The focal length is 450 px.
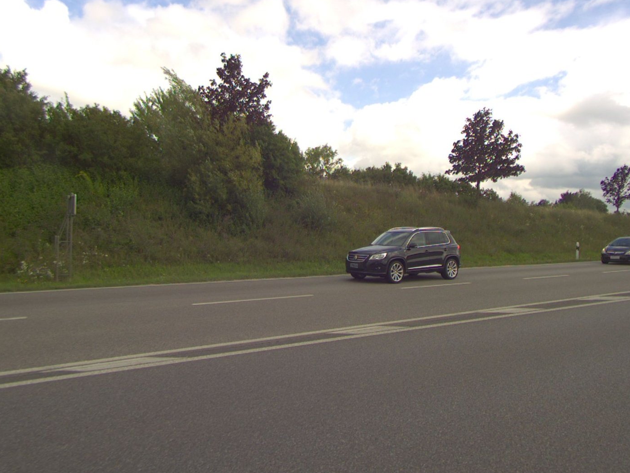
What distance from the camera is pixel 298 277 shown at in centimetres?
1398

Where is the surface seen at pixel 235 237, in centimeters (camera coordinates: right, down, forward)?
(-333, 5, 1842)

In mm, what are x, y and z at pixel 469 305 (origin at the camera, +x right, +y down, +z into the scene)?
(3090, 1326, 9253)

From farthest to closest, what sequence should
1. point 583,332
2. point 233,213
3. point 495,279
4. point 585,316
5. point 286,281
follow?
point 233,213 → point 495,279 → point 286,281 → point 585,316 → point 583,332

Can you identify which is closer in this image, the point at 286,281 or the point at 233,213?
the point at 286,281

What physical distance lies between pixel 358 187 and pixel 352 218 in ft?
14.3

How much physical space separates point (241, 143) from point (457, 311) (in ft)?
55.6

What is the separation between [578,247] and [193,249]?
30.3 meters

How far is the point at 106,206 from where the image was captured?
16.4 metres

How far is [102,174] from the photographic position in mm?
17845

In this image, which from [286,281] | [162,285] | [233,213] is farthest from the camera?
[233,213]

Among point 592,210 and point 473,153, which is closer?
point 473,153

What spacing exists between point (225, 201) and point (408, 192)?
629 inches

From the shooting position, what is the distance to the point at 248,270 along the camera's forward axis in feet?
50.5

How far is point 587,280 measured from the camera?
564 inches

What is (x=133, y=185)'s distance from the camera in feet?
60.9

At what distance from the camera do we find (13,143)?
15597mm

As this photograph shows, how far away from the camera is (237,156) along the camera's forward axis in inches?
909

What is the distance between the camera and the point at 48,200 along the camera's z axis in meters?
15.6

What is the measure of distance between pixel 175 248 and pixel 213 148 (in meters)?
5.53

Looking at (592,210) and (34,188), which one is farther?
(592,210)

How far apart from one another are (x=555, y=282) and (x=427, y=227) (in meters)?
13.3

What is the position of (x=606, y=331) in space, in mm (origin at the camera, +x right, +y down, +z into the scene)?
(4378, 1379, 7104)
